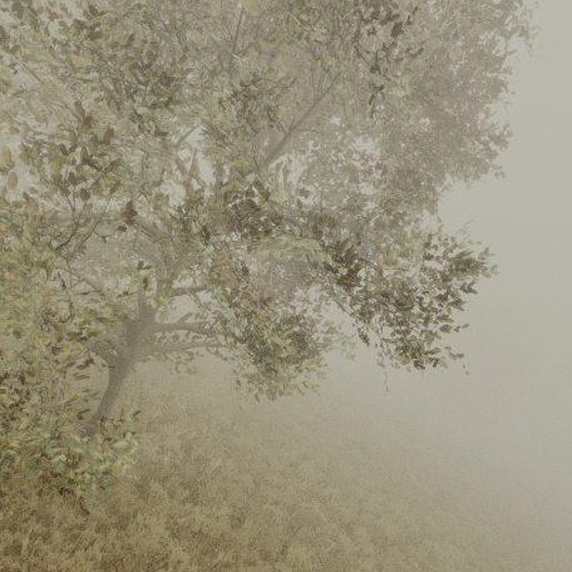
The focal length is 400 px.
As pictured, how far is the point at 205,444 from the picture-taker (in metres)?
10.3

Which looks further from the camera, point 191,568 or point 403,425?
point 403,425

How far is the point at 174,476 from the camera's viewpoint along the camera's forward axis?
859cm

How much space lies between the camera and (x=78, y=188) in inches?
644

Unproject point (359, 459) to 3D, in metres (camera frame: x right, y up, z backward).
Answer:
(3.05, -7.13, -16.09)

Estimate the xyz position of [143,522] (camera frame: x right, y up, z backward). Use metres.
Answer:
(-2.41, -4.06, -7.03)

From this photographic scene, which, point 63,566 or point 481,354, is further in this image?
point 481,354

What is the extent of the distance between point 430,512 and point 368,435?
702 centimetres

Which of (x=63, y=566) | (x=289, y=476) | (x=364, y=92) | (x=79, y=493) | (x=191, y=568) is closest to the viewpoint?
(x=63, y=566)

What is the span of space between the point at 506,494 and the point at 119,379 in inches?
1072

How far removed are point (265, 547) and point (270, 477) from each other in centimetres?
289

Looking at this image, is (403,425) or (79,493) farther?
(403,425)

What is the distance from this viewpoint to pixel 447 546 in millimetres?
12048

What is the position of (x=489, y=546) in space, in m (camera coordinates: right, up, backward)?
(7.68, -9.79, -14.27)

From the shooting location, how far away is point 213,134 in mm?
5420

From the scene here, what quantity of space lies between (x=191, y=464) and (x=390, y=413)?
25.2m

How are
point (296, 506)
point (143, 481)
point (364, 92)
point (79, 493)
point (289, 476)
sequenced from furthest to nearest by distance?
point (289, 476)
point (296, 506)
point (143, 481)
point (364, 92)
point (79, 493)

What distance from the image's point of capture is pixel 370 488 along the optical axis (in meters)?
14.1

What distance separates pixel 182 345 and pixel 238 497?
3.65 metres
